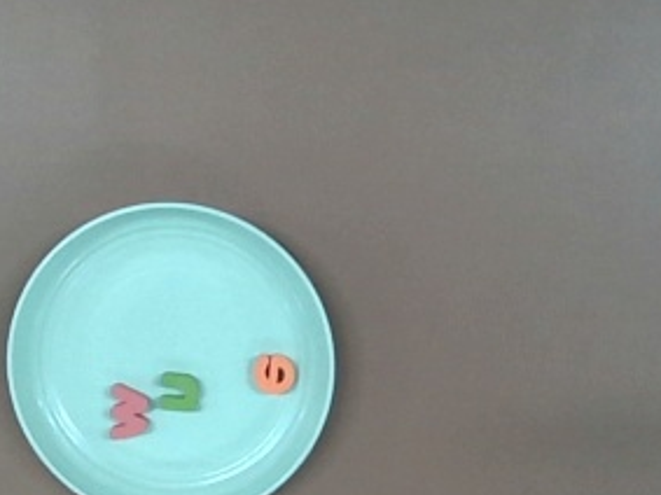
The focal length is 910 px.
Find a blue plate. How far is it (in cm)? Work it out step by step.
Location: (152, 293)
Edges: (8, 364), (332, 364)
Size in pixels = 332 - 8 = 324 px
True size ≈ 19.8 cm
Depth = focal length * true size / size in pixels = 910 * 19.8 / 324 = 55.6 cm
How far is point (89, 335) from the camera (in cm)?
56.5
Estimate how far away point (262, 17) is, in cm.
53.6
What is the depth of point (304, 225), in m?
0.556
